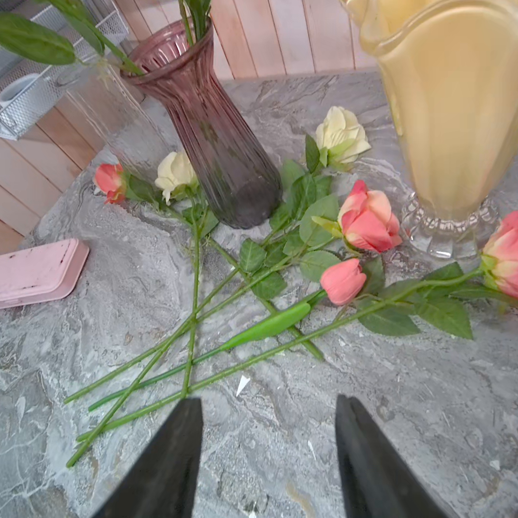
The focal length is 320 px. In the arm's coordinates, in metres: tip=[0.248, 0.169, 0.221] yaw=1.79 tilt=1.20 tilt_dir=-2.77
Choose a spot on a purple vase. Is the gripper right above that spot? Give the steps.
Purple vase: at (236, 171)
Going straight down, the gripper lands at: (372, 484)
Offset right in the picture ≈ -0.091 m
Offset up in the picture ≈ 0.270 m
Picture right, in the arm's axes = (cos(yaw), sin(yaw)) = (cos(1.79), sin(1.79)) = (-0.217, 0.976)
Picture up, in the arm's axes = (-sin(yaw), cos(yaw)) = (-0.976, -0.217)
Move = offset right · picture right + offset up · picture up = -0.091 · (-0.217, 0.976) + 0.270 · (-0.976, -0.217) = (-0.244, -0.147) m
New position = tip + move = (0.248, 0.169) + (-0.244, -0.147) = (0.004, 0.022) m
Length of the move = √((-0.244)² + (-0.147)²) = 0.285 m
Lined up (within 0.02 m)? 0.285 ≥ 0.02, so no
